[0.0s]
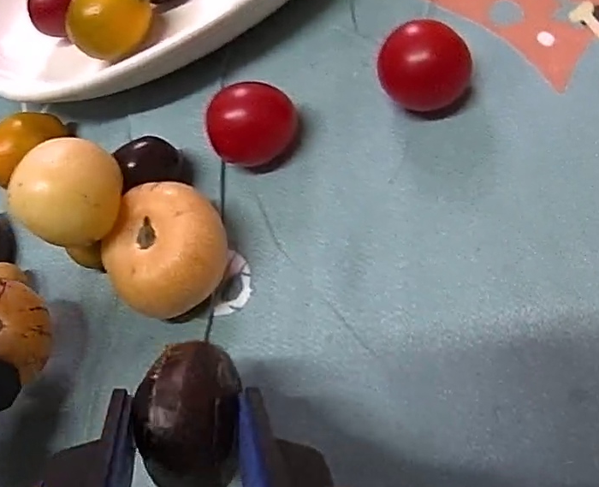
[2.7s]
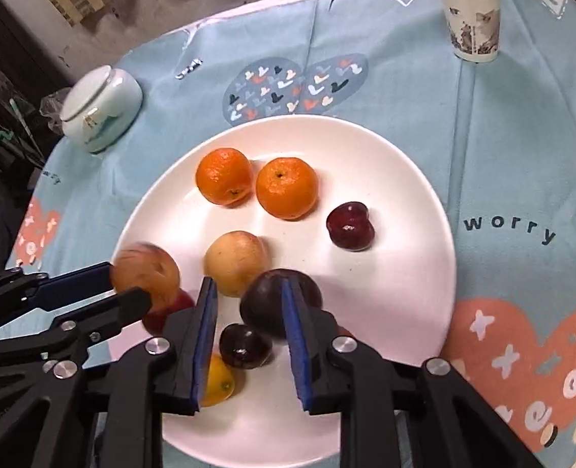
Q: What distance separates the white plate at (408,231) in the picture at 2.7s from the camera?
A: About 18.7 cm
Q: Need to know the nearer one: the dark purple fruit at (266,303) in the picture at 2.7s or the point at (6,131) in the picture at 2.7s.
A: The dark purple fruit at (266,303) in the picture at 2.7s
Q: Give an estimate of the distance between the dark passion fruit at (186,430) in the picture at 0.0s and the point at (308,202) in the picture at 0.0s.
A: About 9.6 cm
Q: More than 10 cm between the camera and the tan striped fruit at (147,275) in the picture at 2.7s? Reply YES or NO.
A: YES
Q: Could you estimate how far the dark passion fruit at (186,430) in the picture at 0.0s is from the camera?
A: About 10.6 cm
